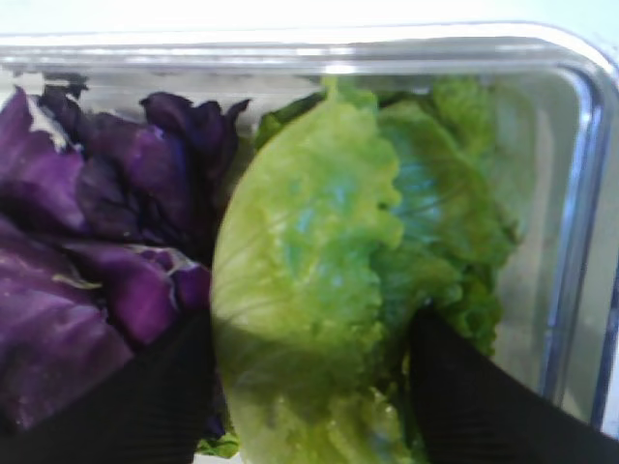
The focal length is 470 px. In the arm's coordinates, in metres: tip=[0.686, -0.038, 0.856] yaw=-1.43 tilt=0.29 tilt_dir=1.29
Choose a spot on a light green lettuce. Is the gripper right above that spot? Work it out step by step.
Light green lettuce: at (319, 251)
Where the gripper would land: (311, 348)
Gap right in the image ≈ 0.007 m
Gap up in the image ≈ 0.032 m
Image right, in the arm's axes = (cos(yaw), sin(yaw)) = (cos(-1.43), sin(-1.43)) = (0.140, -0.990)
Image up, in the arm's axes = (-sin(yaw), cos(yaw)) = (0.990, 0.140)
Move = gap right × image right + gap up × image up = 0.007 × (0.140, -0.990) + 0.032 × (0.990, 0.140) = (0.033, -0.002) m
Target = tip + move = (0.686, -0.038) + (0.033, -0.002) = (0.719, -0.040) m
Distance to move = √(0.033² + (-0.002)²) = 0.033 m
Lined up (within 0.02 m)? 0.033 ≥ 0.02, so no
